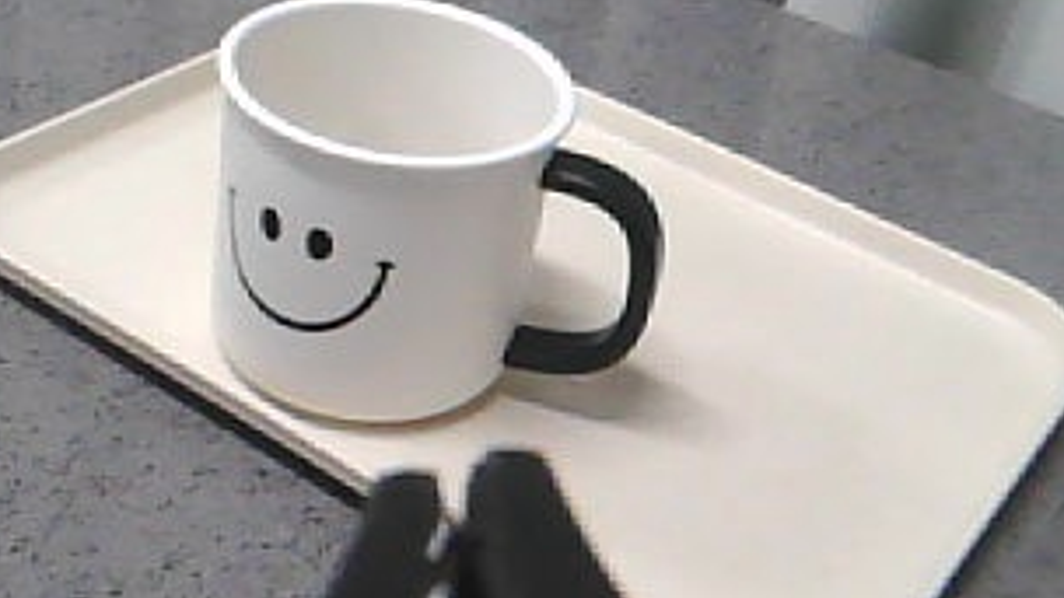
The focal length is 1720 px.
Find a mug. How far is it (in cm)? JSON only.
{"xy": [393, 127], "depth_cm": 49.6}
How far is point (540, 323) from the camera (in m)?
0.510
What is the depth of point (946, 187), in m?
0.624
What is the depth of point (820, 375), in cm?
50.7
